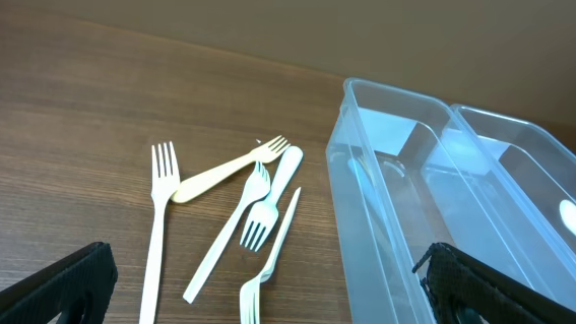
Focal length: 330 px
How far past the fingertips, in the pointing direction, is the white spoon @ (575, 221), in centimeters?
22.1
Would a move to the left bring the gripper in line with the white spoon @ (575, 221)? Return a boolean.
False
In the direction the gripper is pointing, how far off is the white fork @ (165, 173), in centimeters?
20.2
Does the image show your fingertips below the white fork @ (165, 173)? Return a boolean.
True
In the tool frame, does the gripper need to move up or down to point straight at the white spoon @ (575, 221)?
down
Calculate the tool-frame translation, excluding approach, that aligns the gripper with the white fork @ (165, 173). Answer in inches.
4.1 left, 3.7 down
